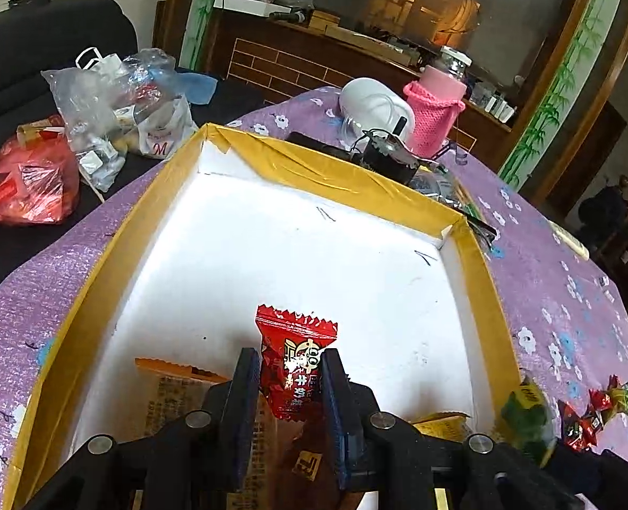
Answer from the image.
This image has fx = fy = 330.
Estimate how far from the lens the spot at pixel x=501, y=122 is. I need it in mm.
Somewhere near 975 millimeters.

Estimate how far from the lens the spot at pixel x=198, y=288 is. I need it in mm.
Somewhere near 171 millimeters.

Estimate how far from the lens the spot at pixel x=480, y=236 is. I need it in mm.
Somewhere near 338 millimeters.

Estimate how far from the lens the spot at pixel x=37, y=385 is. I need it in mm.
Somewhere near 73 millimeters.

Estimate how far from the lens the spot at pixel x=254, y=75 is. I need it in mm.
Somewhere near 1100 millimeters.

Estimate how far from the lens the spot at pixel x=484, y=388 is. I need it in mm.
Somewhere near 183 millimeters.

